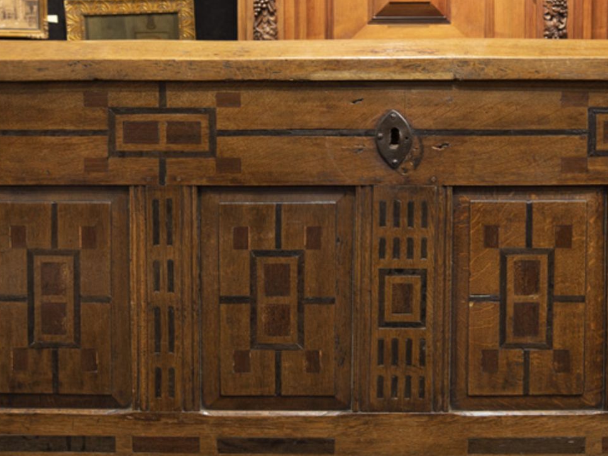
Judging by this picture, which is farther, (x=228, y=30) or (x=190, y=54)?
(x=228, y=30)

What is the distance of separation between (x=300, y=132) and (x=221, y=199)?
20 cm

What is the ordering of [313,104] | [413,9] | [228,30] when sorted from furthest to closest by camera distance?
[228,30]
[413,9]
[313,104]

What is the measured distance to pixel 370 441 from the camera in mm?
1597

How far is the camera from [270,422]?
5.28 feet

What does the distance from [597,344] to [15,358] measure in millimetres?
1101

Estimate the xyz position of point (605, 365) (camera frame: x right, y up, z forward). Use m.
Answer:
(0.57, -0.26, 1.56)

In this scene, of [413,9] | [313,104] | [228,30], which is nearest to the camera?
[313,104]

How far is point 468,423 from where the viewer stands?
158cm

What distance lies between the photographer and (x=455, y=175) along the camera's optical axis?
5.09 feet

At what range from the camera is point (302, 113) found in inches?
61.8

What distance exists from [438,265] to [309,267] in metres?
0.24

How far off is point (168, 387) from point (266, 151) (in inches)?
18.9

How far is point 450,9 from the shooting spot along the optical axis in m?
3.32

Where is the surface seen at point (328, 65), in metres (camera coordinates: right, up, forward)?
(0.05, 0.29, 1.54)

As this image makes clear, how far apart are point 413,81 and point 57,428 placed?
36.7 inches

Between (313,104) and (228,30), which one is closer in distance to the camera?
(313,104)

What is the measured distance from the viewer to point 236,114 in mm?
1576

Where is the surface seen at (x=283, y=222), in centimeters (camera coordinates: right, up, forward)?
(-4, 1, 160)

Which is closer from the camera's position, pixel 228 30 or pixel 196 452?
pixel 196 452

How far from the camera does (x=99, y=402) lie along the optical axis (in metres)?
1.65

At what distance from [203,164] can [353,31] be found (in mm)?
1919

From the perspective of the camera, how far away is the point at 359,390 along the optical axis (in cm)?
160
